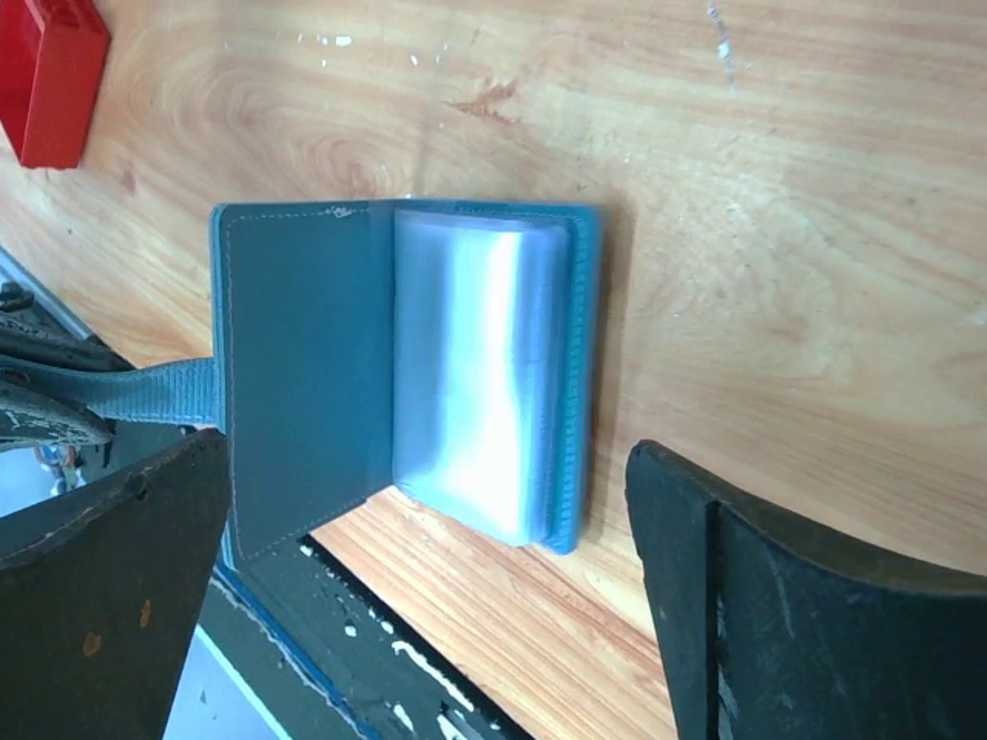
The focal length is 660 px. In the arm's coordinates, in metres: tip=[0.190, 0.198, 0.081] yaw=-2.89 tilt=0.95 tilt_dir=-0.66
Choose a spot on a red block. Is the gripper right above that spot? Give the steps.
Red block: pixel (53, 37)
Going straight down, the gripper lands at: (557, 402)
Gap right in the image ≈ -0.302 m
Gap up in the image ≈ 0.156 m
Image right, in the arm's axes = (cos(yaw), sin(yaw)) = (cos(-2.89), sin(-2.89)) = (-0.969, -0.249)
Image up, in the arm's axes = (-sin(yaw), cos(yaw)) = (0.249, -0.969)
Move = gap right × image right + gap up × image up = -0.302 × (-0.969, -0.249) + 0.156 × (0.249, -0.969) = (0.331, -0.076) m
New position = tip + move = (0.190, 0.198) + (0.331, -0.076) = (0.521, 0.122) m
Length of the move = √(0.331² + (-0.076)²) = 0.340 m
Lined up (within 0.02 m)? 0.340 ≥ 0.02, so no
